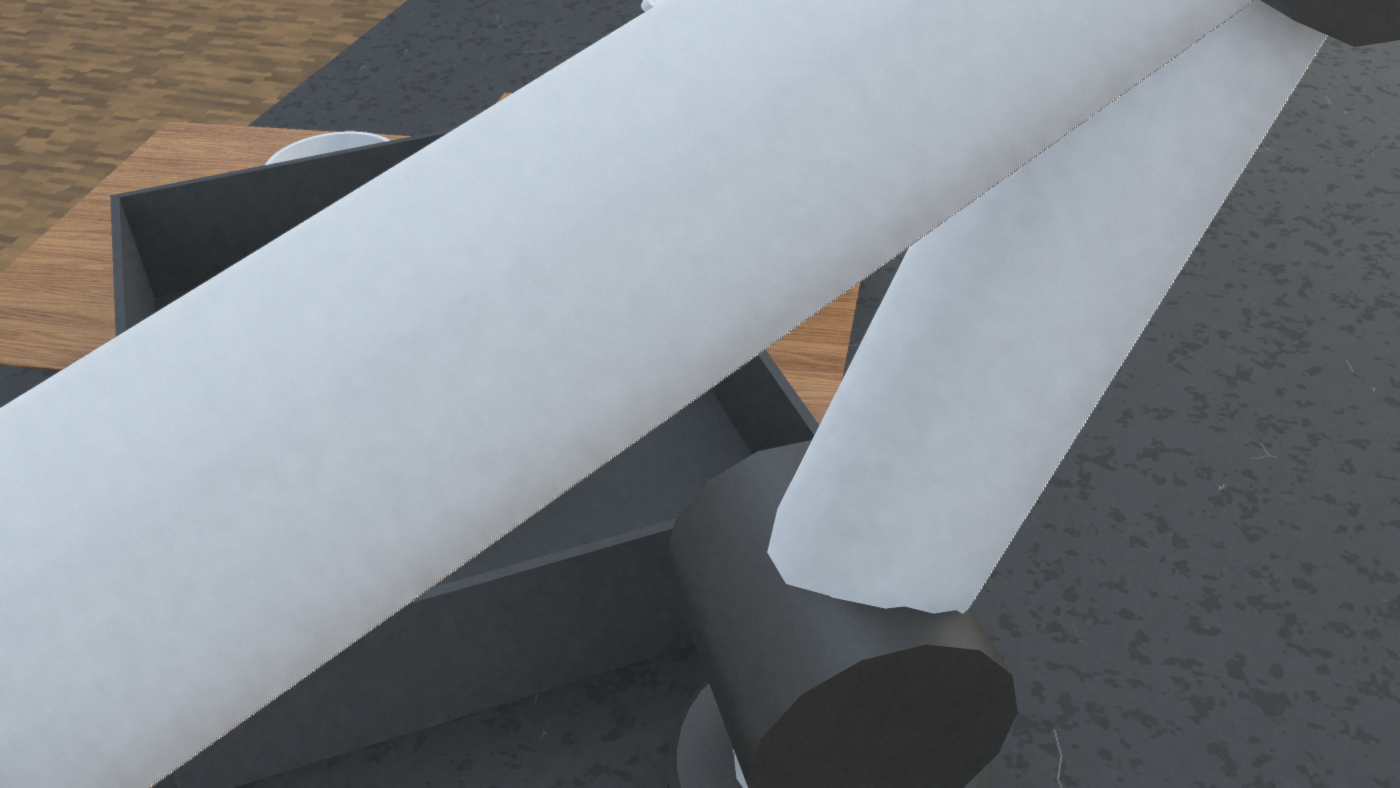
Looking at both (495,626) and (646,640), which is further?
(646,640)

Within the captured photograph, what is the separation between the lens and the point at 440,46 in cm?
113.8

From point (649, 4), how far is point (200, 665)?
691 millimetres

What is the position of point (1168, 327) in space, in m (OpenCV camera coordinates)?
(0.275, -0.039, 0.778)

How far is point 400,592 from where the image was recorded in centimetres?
24.1

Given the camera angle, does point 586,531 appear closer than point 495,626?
No

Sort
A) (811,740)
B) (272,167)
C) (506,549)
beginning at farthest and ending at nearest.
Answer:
(272,167)
(506,549)
(811,740)

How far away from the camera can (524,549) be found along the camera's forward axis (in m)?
0.647

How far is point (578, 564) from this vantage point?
0.544 metres

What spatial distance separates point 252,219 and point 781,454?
48.9 cm

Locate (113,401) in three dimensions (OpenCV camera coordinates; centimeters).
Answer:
(-9.8, 0.1, 22.1)

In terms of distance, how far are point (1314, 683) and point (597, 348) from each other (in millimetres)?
457

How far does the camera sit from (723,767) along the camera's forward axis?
0.506 meters

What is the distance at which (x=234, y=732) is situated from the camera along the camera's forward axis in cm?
53.0

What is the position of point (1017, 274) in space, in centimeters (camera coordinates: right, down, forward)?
(8.6, -3.2, 35.9)

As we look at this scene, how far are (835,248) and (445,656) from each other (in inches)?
13.64

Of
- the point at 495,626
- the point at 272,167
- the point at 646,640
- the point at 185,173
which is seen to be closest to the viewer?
the point at 495,626

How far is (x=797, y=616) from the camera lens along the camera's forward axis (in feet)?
1.377

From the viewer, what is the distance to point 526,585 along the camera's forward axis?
0.540 metres

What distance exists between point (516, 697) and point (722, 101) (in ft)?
1.281

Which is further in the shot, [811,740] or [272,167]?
[272,167]

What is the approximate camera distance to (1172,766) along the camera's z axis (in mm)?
540

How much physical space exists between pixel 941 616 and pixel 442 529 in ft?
0.737
